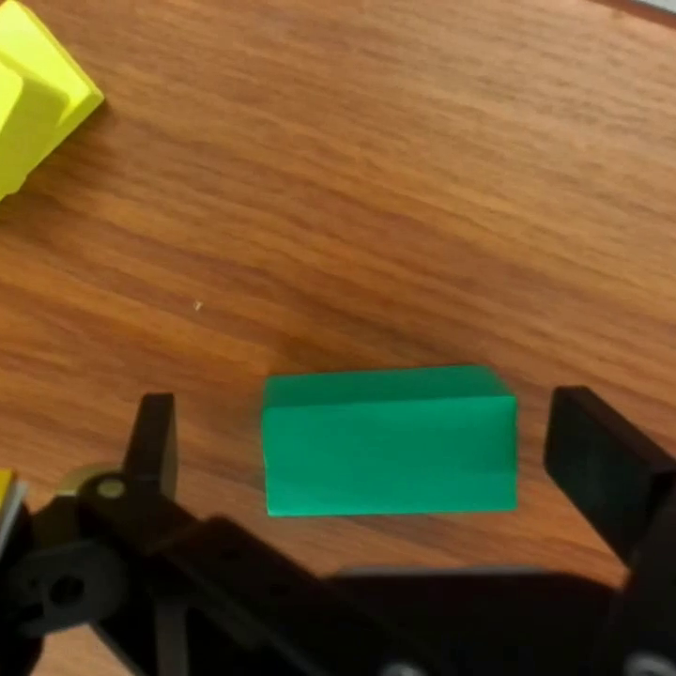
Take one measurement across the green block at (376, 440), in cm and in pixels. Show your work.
Actual span ≈ 5.5 cm
Edges: (263, 444), (515, 437)
Span in pixels = sqrt((515 - 263)^2 + (444 - 437)^2) = 252 px
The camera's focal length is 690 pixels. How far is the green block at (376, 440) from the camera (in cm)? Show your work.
Depth = focal length * actual span / span in pixels = 690 * 5.5 / 252 = 15.1 cm
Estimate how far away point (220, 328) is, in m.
0.191
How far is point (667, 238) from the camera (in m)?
0.175
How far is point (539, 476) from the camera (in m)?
0.191
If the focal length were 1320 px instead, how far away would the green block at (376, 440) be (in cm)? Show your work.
Depth = focal length * actual span / span in pixels = 1320 * 5.5 / 252 = 28.8 cm
